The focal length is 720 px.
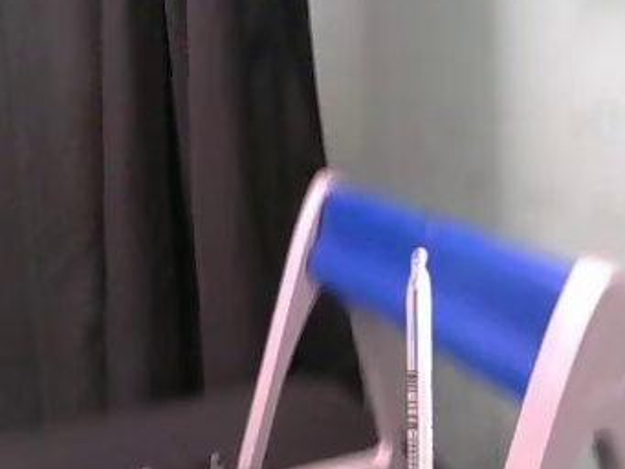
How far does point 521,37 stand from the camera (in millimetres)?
895

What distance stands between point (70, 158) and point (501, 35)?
2.169 feet

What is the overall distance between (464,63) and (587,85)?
0.240 metres

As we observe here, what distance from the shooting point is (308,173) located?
1100 millimetres

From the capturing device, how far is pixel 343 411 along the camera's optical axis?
771mm

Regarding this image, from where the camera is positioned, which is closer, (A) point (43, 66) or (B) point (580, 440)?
(B) point (580, 440)

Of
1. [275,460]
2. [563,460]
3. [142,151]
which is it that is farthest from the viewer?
[142,151]

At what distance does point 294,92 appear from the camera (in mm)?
1059

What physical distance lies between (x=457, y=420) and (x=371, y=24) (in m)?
0.671

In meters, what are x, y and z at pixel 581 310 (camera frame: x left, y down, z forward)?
(-0.118, 0.033, 0.307)

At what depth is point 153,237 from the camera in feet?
3.588

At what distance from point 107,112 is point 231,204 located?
9.61 inches

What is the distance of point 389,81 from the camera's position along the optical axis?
47.23 inches

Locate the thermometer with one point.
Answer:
(418, 391)

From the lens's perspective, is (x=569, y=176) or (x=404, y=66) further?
(x=404, y=66)

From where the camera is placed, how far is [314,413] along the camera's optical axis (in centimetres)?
77.4

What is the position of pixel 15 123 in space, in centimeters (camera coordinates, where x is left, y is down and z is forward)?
(45.3, -16.8, 116.4)

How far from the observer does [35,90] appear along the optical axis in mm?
1146
